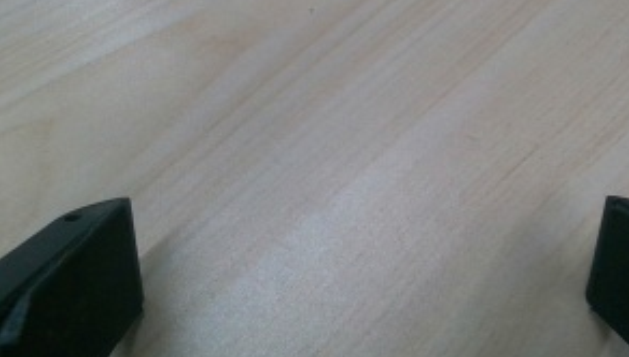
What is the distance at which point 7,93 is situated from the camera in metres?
0.149

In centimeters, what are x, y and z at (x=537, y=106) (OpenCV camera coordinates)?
(7.0, -2.3, 14.6)

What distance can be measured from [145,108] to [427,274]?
0.097 m

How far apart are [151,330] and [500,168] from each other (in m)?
0.103

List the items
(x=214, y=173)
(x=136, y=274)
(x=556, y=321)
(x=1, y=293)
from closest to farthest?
(x=1, y=293) → (x=136, y=274) → (x=556, y=321) → (x=214, y=173)

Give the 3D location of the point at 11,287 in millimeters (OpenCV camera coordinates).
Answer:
(-40, 14, 62)

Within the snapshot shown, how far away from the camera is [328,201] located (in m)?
0.130

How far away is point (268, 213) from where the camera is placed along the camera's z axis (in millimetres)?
128

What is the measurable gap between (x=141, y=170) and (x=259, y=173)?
3.4 centimetres

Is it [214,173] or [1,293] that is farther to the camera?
[214,173]

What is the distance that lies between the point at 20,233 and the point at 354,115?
9.9 cm

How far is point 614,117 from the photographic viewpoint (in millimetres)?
143

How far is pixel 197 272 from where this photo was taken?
0.394 ft

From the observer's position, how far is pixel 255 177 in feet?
0.437

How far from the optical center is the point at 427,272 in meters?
0.119

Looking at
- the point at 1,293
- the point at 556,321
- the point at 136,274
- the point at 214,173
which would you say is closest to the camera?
the point at 1,293

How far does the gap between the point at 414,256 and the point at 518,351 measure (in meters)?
0.033

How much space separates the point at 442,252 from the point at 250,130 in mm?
66

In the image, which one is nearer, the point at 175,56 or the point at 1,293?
the point at 1,293

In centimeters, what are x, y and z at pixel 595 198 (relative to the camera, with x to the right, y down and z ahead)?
(7.9, 0.6, 12.9)

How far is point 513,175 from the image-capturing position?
13.3 centimetres

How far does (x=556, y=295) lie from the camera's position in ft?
0.381

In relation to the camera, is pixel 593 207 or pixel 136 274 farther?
pixel 593 207
